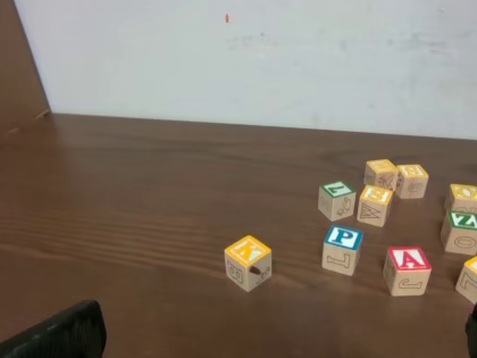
My fingers vs the block at (249,265): how far apart, left to right? -> Something like 27 millimeters to the left.
Estimate the camera's range to the block at (249,265). -> Looks like 303 millimeters.
